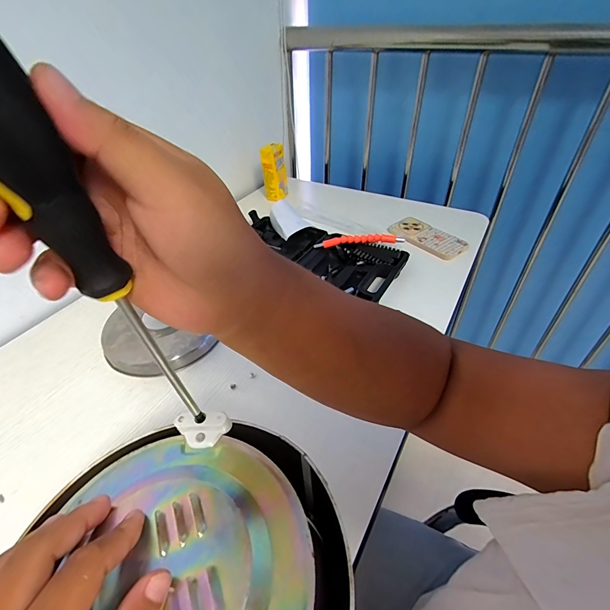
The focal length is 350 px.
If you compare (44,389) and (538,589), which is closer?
(538,589)

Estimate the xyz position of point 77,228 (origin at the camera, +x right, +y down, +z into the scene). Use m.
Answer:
(-0.087, -0.029, 0.132)

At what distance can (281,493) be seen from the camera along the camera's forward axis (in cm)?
20.7

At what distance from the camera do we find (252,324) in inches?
6.81

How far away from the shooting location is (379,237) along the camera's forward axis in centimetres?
67.0

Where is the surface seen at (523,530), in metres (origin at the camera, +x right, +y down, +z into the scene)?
(0.142, 0.147, 0.226)

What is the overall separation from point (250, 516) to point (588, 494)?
0.626ft

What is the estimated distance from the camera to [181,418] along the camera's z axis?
0.24 m

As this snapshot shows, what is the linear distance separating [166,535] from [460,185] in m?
1.31

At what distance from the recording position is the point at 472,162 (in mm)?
1106

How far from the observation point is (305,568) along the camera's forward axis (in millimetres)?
181

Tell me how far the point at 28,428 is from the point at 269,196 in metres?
0.73

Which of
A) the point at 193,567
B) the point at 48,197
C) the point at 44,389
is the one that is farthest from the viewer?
the point at 44,389

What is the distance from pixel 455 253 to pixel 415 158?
1.577 ft

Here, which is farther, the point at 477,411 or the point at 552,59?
the point at 552,59

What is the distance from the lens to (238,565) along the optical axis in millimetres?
180

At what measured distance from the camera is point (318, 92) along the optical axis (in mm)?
1032

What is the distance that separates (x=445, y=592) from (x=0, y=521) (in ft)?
1.41

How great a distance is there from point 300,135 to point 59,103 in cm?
117.4

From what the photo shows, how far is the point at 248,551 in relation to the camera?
0.18 meters

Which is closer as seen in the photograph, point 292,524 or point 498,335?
point 292,524

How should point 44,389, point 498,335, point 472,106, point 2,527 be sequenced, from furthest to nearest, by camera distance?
point 498,335 → point 472,106 → point 44,389 → point 2,527

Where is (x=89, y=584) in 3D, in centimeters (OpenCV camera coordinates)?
(-9.3, 12.0, 14.9)
